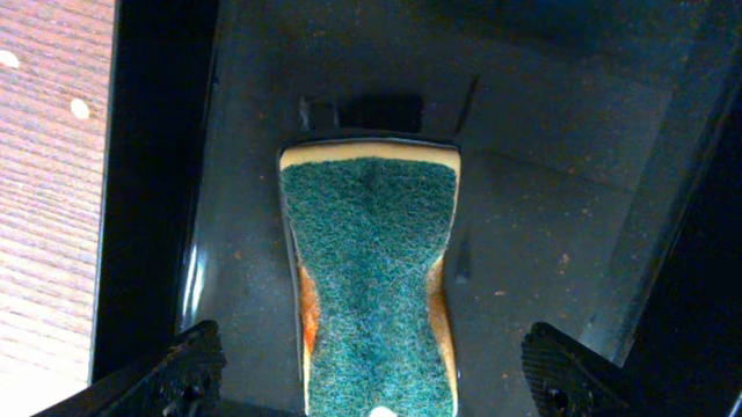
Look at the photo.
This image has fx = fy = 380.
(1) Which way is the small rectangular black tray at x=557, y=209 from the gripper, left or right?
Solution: right
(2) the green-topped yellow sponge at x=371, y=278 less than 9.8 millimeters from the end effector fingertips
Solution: no
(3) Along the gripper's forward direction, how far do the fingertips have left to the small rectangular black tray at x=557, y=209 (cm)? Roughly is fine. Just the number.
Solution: 5
